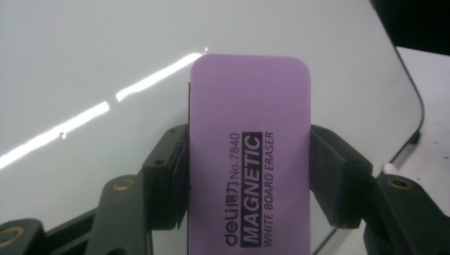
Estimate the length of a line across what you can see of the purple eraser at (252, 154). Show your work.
True size ≈ 4.3 cm
Edge pixels: (190, 154), (308, 155)
Size in the image = √((308 − 190)² + (155 − 154)²) = 118 px
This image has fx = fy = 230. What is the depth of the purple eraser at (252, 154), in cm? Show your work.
Distance from the camera = focal length × true size ÷ size in the image = 230 × 4.3 ÷ 118 = 8.4 cm
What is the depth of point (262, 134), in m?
0.083
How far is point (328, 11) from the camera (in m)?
0.217
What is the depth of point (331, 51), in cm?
21.0
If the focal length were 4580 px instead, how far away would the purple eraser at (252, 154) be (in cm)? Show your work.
Distance from the camera = focal length × true size ÷ size in the image = 4580 × 4.3 ÷ 118 = 166.9 cm
